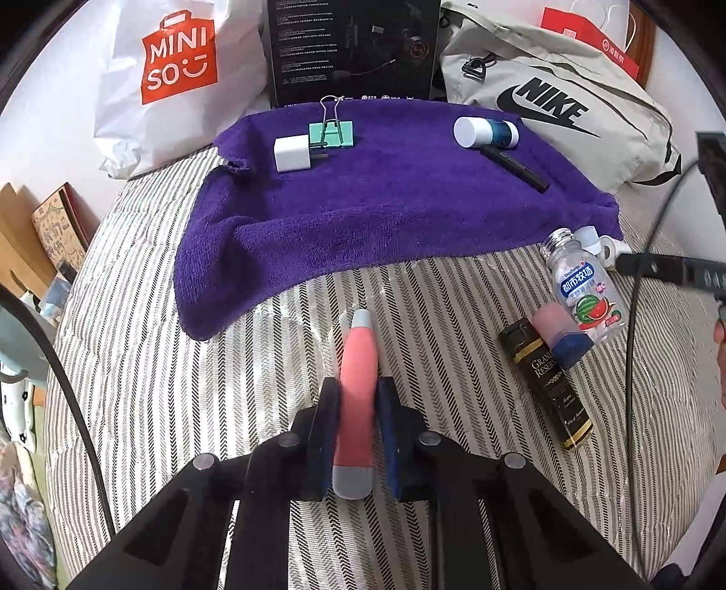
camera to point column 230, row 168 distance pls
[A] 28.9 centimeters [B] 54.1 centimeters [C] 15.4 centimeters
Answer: [C] 15.4 centimeters
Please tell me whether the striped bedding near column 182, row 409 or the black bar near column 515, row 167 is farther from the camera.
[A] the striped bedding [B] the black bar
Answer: [B] the black bar
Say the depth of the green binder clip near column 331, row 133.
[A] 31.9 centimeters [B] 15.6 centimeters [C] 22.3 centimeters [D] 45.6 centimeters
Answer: [C] 22.3 centimeters
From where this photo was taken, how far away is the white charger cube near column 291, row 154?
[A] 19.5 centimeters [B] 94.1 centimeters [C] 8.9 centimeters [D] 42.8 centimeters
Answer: [A] 19.5 centimeters
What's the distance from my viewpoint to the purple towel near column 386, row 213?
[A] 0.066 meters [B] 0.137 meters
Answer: [B] 0.137 meters
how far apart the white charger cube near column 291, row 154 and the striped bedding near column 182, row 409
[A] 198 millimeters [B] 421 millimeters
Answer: [A] 198 millimeters
